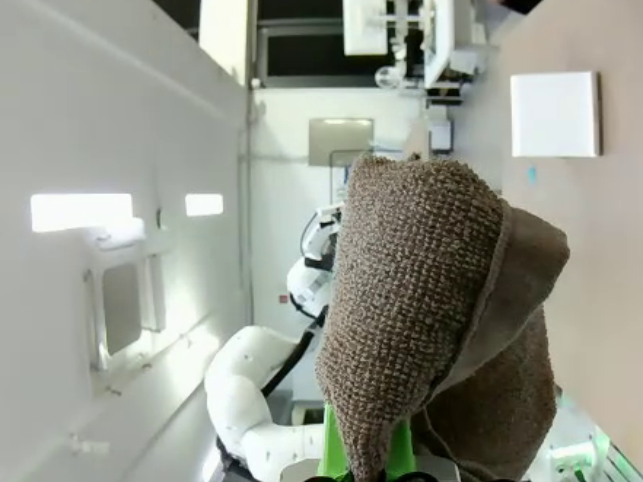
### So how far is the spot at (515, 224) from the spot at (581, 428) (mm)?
Roughly 904 mm.

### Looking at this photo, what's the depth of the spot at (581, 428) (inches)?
I'd say 33.2 in.

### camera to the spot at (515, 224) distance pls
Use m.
Roughly 0.122 m.

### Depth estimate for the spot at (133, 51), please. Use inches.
It's roughly 122.8 in from the lens.

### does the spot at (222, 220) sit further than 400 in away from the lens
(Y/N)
N.

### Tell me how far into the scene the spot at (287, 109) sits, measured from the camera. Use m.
5.200 m from the camera.

